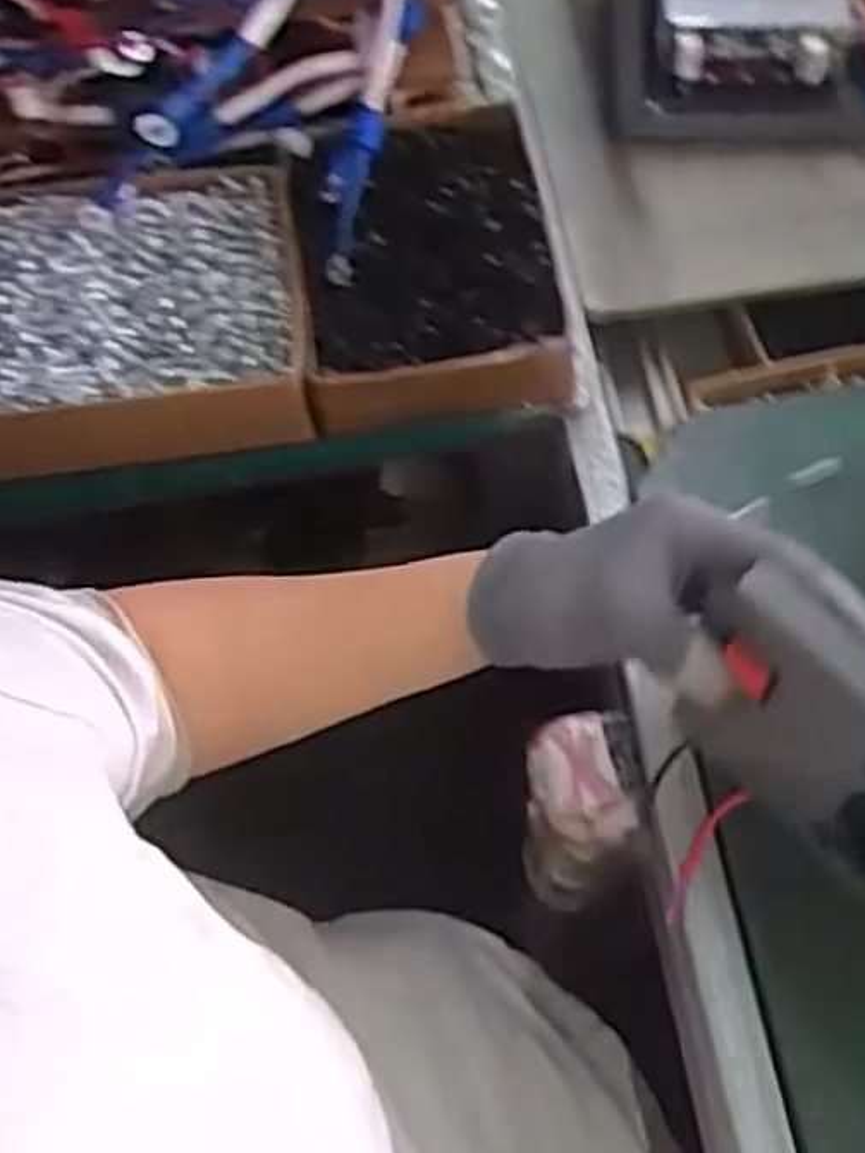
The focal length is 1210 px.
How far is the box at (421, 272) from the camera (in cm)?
62.8
